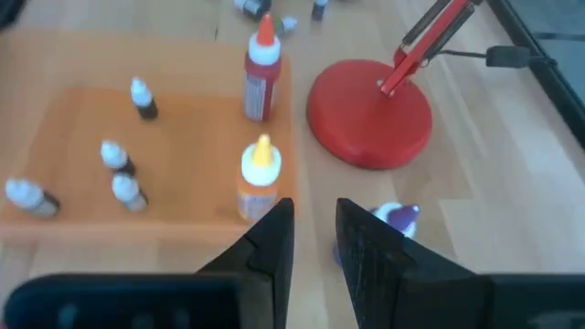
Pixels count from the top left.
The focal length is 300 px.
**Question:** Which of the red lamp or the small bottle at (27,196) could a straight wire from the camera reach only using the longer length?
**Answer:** the red lamp

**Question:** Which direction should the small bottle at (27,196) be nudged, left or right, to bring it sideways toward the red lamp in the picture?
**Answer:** right

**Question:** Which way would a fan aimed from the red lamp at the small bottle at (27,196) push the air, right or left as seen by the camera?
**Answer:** left

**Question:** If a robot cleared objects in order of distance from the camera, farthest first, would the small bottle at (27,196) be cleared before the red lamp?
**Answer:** no

